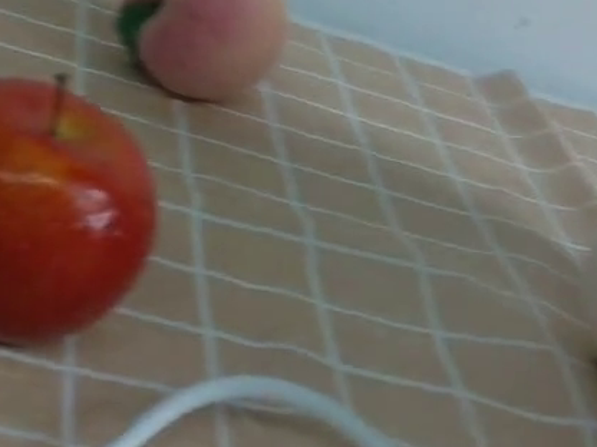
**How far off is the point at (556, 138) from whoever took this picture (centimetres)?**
72.6 centimetres

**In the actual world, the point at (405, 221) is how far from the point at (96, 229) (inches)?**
9.1 inches

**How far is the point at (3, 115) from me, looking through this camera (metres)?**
0.357 metres

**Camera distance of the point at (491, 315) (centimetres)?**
52.8 centimetres

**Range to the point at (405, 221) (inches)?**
22.4 inches

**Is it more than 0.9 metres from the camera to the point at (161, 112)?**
No

